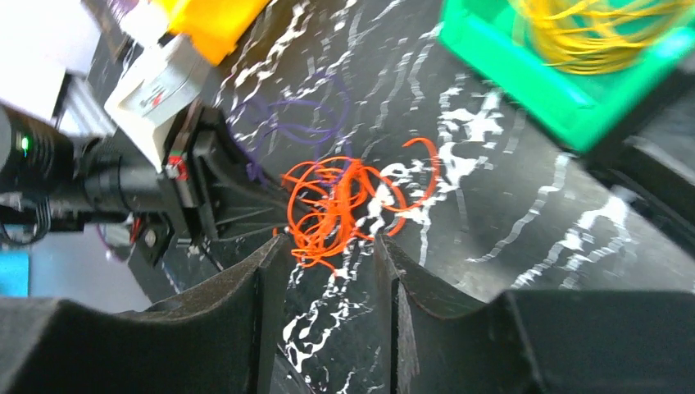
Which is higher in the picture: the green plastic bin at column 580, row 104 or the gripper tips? The green plastic bin at column 580, row 104
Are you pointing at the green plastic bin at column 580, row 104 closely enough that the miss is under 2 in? Nope
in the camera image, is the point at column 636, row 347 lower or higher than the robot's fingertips Lower
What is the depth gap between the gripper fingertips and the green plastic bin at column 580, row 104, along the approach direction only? 75 mm
